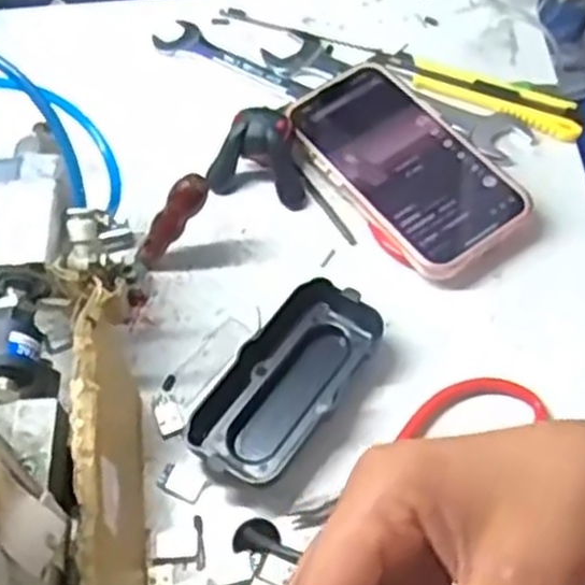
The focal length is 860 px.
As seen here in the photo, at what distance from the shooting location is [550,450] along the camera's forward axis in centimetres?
24.5

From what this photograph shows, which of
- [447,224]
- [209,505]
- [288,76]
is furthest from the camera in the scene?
[288,76]

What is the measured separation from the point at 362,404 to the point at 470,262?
0.316 ft

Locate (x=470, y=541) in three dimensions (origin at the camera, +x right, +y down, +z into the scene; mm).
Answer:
(48, 67, 234)

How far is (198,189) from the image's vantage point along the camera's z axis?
0.436m

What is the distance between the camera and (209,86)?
0.565 m

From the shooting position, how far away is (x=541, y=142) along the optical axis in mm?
513

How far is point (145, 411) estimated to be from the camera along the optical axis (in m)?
0.441

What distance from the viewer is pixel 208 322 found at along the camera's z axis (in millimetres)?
468

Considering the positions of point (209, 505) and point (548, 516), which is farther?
point (209, 505)

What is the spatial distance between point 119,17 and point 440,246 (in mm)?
286

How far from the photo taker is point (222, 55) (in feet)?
1.859

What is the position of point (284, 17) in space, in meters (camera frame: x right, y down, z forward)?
(-0.006, -0.190, 0.591)

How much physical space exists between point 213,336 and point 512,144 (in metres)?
0.214

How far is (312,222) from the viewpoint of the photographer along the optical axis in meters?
0.496

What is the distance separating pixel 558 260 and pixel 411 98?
0.453 ft

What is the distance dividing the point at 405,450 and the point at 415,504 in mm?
16

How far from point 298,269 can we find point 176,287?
68mm

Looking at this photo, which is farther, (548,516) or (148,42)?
(148,42)

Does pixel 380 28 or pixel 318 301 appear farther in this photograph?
pixel 380 28

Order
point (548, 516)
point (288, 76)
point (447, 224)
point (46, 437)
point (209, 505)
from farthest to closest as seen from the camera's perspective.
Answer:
point (288, 76) → point (447, 224) → point (209, 505) → point (46, 437) → point (548, 516)

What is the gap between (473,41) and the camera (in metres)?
0.566

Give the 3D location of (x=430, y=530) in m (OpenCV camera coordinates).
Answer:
(0.037, 0.064, 0.233)
